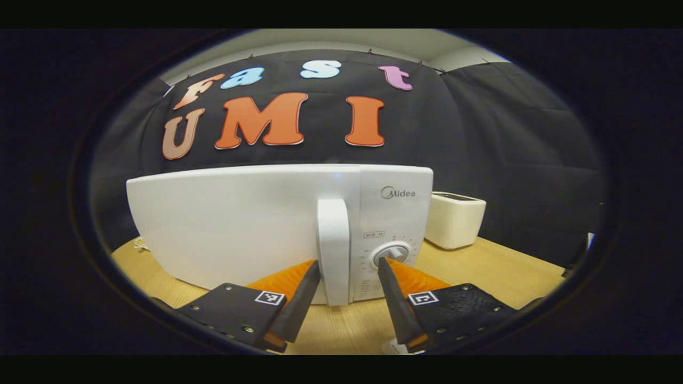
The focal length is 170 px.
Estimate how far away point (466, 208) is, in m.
0.276
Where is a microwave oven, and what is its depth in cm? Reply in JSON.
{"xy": [277, 229], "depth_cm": 13.0}
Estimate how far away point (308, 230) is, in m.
0.133
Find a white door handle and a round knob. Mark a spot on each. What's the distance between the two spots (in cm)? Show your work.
White door handle: pixel (334, 250), depth ≈ 11.7 cm
Round knob: pixel (394, 254), depth ≈ 14.4 cm
Offset across the image ≈ 5.6 cm
Depth offset = 14.4 − 11.7 = 2.7 cm
Total distance = √(offset across the image² + depth offset²) = √(5.6² + 2.7²) = 6.2 cm
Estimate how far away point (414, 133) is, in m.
0.661
